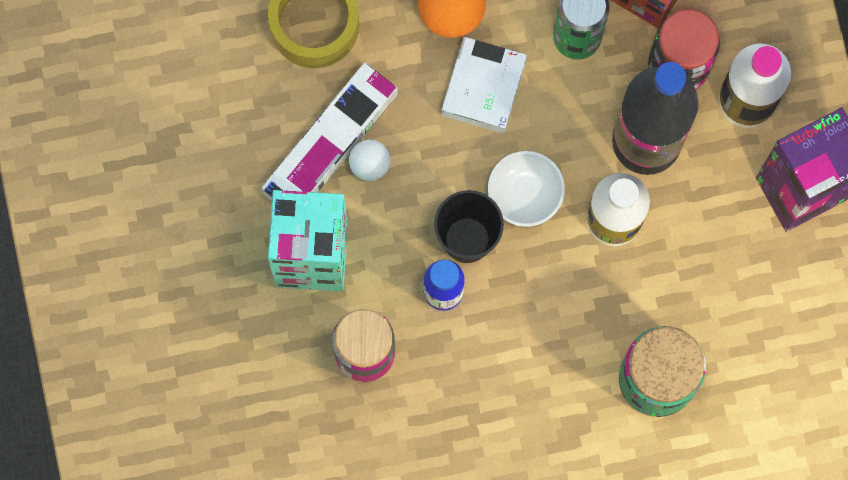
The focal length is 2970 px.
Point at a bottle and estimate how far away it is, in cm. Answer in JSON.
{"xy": [655, 119], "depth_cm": 300.1}
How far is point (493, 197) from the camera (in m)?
3.188
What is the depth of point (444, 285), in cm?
307.6
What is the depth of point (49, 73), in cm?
322.7
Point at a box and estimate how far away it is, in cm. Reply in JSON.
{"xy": [308, 240], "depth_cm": 300.8}
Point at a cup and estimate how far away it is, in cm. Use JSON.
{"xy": [468, 225], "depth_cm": 319.6}
